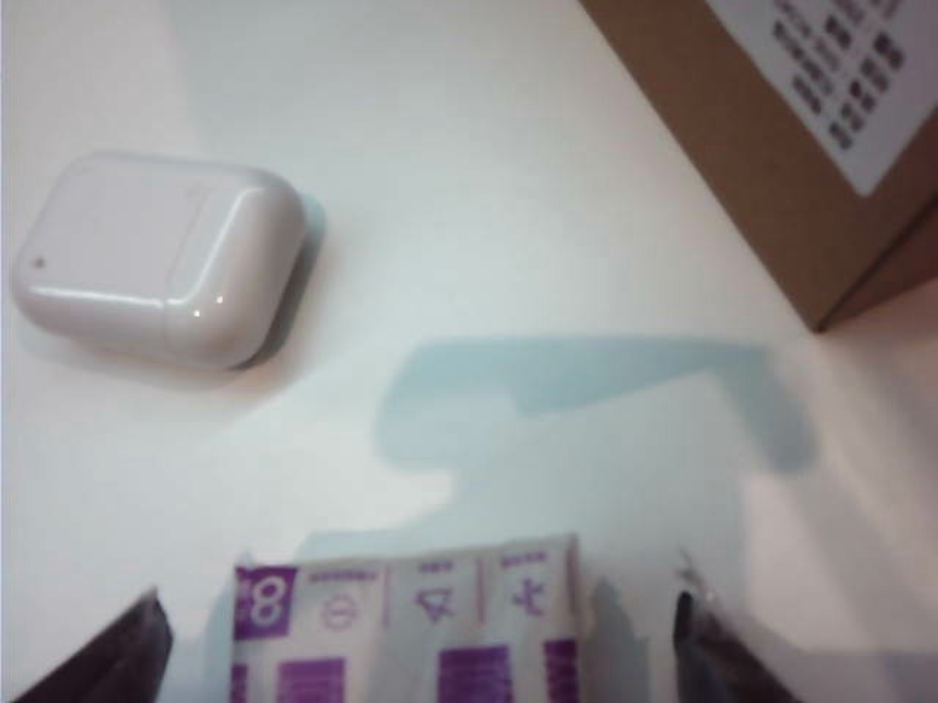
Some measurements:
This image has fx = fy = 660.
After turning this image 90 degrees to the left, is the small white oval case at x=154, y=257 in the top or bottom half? Bottom.
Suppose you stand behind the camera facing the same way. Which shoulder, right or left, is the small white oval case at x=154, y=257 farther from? Right.
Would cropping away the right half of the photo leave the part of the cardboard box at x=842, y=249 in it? No.
